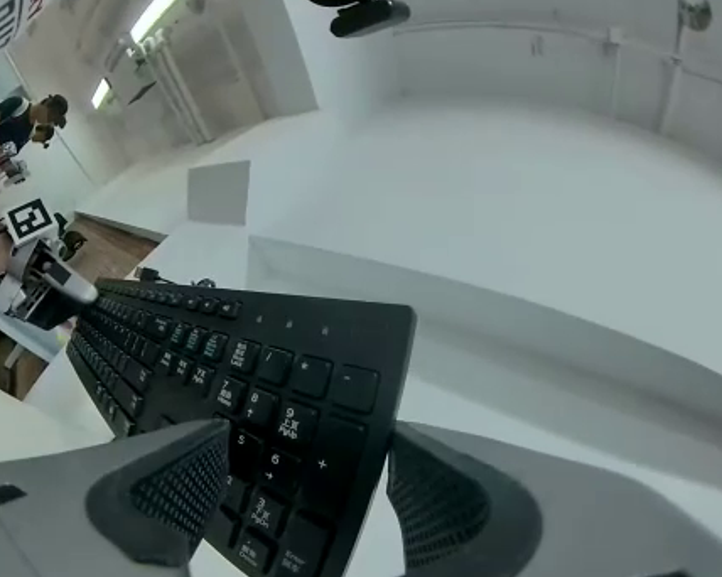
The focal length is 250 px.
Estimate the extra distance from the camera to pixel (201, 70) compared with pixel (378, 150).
54.5 cm

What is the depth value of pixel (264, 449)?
9.1 cm

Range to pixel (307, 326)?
10.5 cm

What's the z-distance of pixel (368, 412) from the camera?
9.1 cm

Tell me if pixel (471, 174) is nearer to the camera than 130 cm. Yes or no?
yes

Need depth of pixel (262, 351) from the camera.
10.3 cm

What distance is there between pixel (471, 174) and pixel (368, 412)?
77.6 cm

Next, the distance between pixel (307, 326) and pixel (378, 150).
93.4 cm

